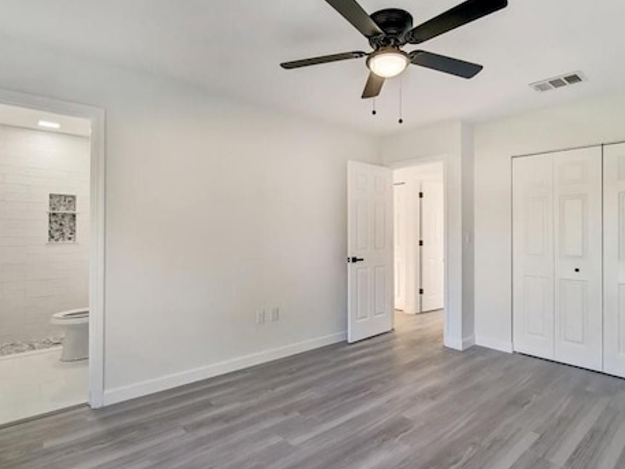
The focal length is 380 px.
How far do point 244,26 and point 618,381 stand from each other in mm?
4088

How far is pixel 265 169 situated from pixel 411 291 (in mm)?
3351

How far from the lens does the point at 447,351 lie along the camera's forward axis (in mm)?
4112

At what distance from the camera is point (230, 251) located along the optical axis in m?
3.56

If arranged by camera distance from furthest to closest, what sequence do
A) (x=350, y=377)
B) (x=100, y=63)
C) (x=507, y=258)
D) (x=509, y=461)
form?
(x=507, y=258) → (x=350, y=377) → (x=100, y=63) → (x=509, y=461)

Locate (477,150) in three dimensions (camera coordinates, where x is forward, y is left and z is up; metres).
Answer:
(4.30, -1.89, 0.97)

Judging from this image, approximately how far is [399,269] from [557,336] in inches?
103

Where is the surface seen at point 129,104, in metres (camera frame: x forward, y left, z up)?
(2.97, 1.42, 1.01)

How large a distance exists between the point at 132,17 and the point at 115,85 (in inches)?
32.2

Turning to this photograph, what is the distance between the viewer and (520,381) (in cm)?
331

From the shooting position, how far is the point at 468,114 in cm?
394

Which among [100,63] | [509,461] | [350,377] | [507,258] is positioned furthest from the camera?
[507,258]

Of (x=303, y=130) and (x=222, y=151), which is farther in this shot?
(x=303, y=130)

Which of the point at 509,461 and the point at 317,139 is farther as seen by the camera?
the point at 317,139

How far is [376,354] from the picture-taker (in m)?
4.03

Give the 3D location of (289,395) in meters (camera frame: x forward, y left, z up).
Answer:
(3.05, 0.18, -1.26)

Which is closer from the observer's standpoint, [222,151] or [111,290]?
[111,290]

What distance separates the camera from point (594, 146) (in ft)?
11.3

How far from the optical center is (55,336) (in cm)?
446

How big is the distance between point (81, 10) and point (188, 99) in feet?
3.66

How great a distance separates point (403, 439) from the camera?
2416 mm

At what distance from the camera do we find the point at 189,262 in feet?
10.8

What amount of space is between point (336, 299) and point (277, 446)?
7.35 feet
